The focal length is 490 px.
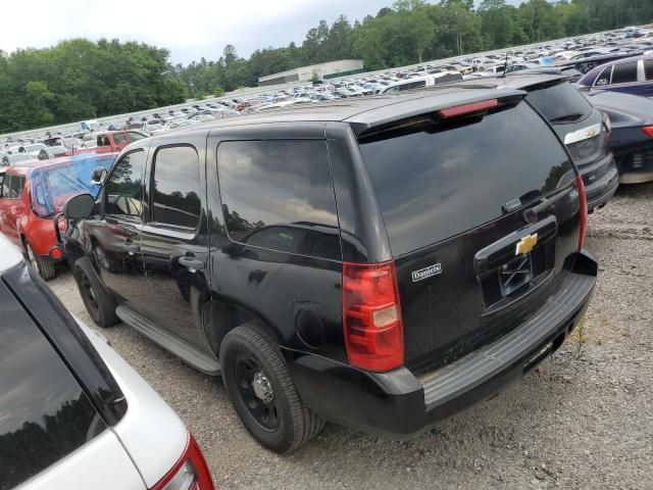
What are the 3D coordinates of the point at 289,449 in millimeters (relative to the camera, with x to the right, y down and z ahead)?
(-205, 1124, 2699)

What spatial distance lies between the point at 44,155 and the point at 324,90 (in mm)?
33127

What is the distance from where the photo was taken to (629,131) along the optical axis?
601cm

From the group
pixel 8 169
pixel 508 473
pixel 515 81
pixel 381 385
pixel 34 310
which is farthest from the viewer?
pixel 8 169

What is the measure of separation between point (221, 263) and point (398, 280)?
1131mm

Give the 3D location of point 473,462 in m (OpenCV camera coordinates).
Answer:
(0.78, 1.15, 2.59)

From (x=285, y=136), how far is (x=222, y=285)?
3.00 feet

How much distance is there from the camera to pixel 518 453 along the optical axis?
2602 millimetres

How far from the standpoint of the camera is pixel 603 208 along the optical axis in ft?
20.3

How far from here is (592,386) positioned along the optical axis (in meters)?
3.04

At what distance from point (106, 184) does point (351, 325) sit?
3112mm

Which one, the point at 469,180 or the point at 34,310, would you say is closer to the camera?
the point at 34,310

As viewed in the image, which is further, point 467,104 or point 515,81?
point 515,81

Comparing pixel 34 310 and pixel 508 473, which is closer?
pixel 34 310

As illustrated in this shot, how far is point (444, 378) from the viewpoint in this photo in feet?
7.52

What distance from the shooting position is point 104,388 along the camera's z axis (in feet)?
4.71

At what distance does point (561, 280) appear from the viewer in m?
2.95

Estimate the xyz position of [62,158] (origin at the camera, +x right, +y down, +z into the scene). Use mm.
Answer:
(-4079, -1333, 7598)

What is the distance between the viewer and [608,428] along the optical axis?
2684 millimetres

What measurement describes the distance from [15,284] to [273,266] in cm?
117

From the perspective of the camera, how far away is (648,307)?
3.81 meters

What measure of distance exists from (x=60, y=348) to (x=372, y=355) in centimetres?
121

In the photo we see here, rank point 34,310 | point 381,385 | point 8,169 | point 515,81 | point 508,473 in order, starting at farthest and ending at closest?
point 8,169 > point 515,81 > point 508,473 > point 381,385 > point 34,310
